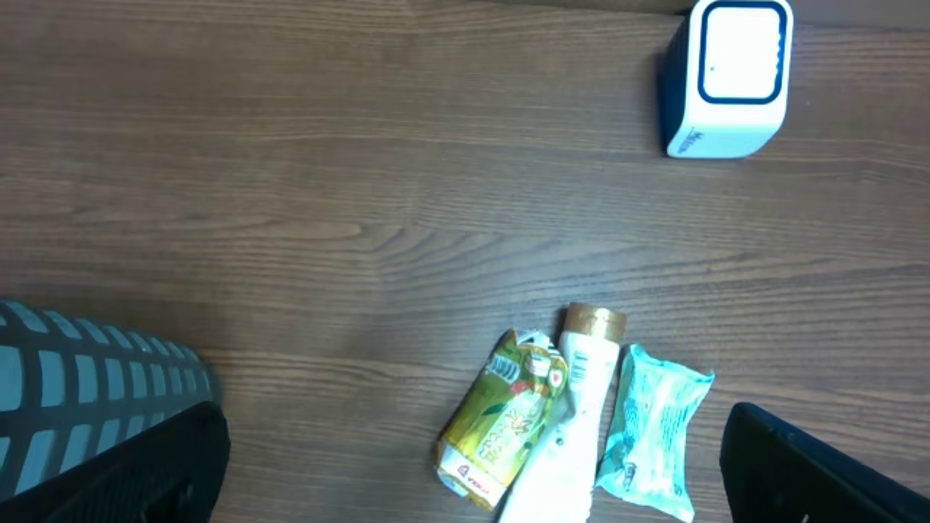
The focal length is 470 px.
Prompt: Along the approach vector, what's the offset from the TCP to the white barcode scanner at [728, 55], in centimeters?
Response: 36.5

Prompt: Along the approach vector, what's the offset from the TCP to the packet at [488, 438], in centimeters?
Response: 19.4

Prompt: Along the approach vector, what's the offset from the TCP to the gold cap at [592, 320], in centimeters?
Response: 24.8

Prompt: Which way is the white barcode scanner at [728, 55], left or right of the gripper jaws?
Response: right

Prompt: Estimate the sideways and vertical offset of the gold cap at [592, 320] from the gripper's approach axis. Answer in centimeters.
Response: right by 9.9; down by 13.5

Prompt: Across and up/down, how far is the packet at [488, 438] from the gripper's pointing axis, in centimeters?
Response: right by 1.6; down by 20.6

